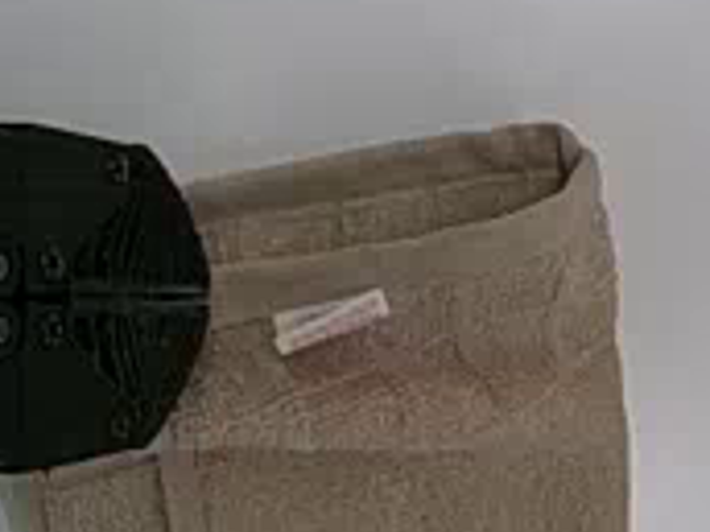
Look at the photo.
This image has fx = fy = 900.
Measured from the camera, the farther of the small white label at (332, 319) and the point at (687, 150) is the point at (687, 150).
Comparing the point at (608, 146) and the point at (410, 298), the more distant object is the point at (608, 146).
Straight-line distance, the point at (608, 146) to the small white label at (332, 319): 11.1 cm.
From the look of it, the point at (546, 344) is 25.0 cm from the camera.
